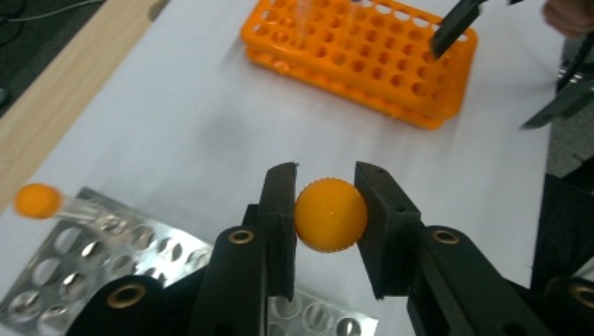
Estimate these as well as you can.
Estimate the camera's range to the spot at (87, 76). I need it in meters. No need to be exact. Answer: about 0.38m
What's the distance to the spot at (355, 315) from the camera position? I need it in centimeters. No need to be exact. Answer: about 21cm
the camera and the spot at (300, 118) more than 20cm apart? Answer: yep
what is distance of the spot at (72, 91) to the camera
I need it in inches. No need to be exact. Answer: about 15in
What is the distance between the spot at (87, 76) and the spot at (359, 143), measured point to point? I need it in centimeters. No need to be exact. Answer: about 35cm
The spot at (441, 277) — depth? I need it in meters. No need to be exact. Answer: about 0.06m
